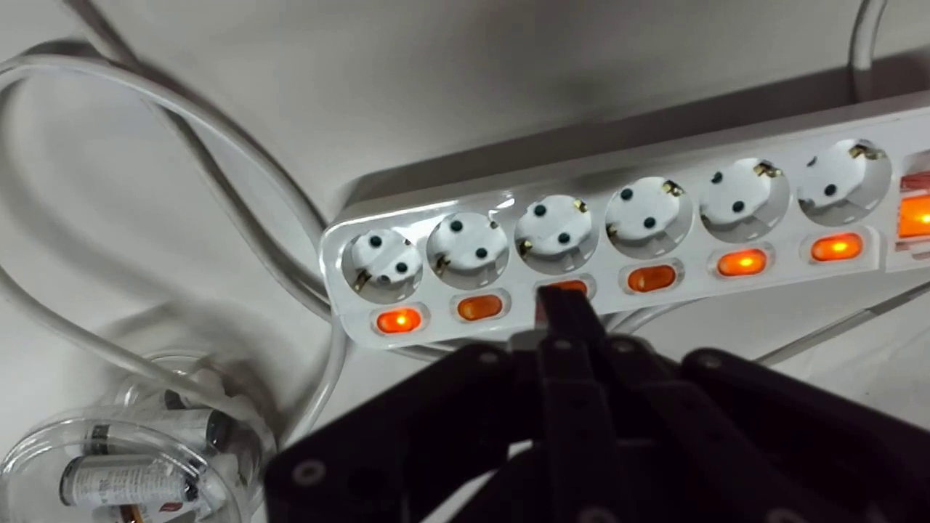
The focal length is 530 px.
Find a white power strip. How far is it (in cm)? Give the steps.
Location: (712, 209)
Endpoints: (620, 151), (648, 305)
Size in pixels = √((648 - 620)² + (305 - 151)²) = 157 px
True size ≈ 7.6 cm
Distance from the camera = focal length · true size / size in pixels = 530 · 7.6 / 157 = 25.7 cm
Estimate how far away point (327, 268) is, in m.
0.256
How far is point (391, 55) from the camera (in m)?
0.259
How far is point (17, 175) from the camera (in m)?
0.275
